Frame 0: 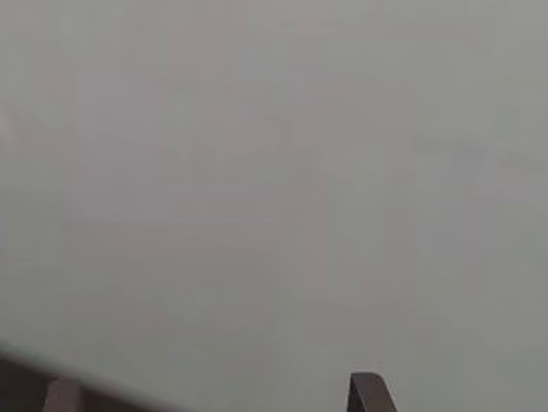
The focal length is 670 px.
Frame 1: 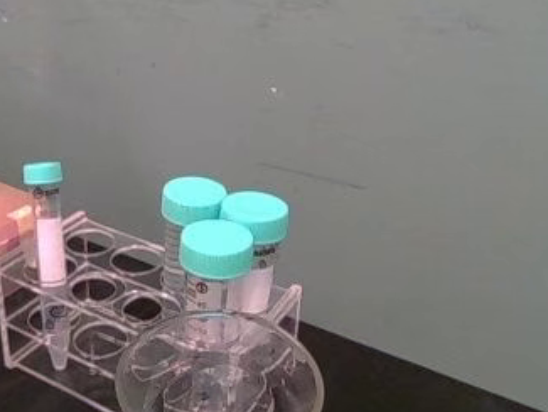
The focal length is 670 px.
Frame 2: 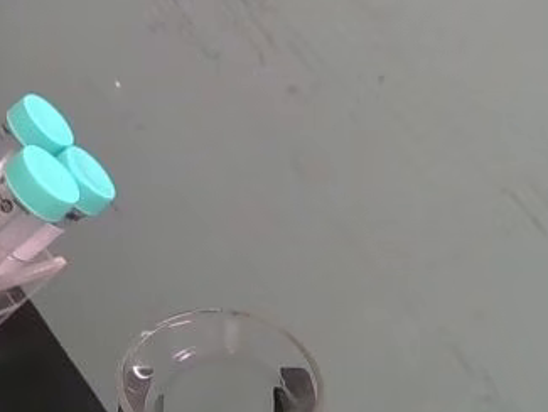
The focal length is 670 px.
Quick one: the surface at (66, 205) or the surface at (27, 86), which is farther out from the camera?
surface at (27, 86)
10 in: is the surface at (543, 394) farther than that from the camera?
yes
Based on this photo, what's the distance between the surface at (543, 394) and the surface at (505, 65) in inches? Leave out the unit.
11.7
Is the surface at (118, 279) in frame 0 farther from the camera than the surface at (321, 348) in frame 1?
yes
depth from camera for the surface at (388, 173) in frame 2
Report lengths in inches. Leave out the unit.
25.8
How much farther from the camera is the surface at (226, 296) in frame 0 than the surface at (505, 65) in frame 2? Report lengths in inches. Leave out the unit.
4.1
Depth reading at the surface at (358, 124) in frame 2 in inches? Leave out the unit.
25.8
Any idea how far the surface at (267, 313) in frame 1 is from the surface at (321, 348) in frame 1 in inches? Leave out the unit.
3.9
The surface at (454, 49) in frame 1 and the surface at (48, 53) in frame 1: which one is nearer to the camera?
surface at (454, 49) in frame 1
